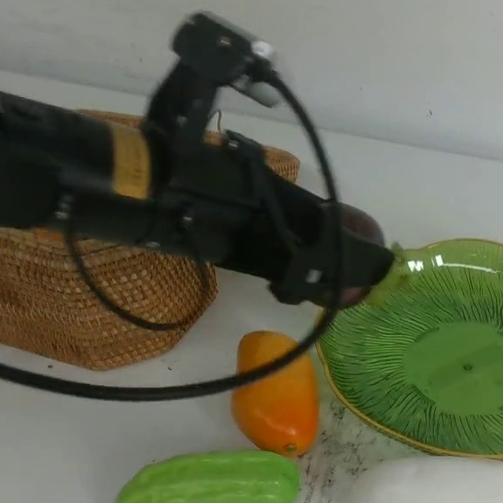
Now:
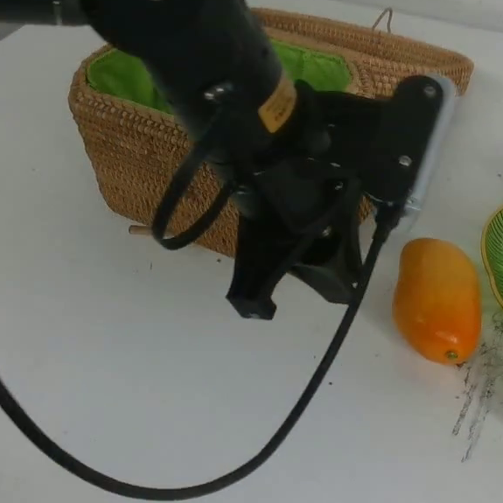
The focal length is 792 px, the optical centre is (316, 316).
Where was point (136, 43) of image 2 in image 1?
moved
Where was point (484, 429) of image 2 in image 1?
out of view
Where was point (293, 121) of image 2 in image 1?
moved
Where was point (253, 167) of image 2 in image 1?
moved
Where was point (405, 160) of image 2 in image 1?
moved
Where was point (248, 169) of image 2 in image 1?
moved
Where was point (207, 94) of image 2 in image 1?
moved
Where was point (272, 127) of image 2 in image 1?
moved
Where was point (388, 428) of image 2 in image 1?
out of view
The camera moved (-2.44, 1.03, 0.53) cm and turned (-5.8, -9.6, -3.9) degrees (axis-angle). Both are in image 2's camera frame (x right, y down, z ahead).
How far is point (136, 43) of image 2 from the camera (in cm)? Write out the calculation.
In image 1: it moved, so can't triangulate
Depth ≈ 32.1 cm
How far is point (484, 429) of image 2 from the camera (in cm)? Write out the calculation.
In image 1: out of view, so can't triangulate
Depth ≈ 55.4 cm
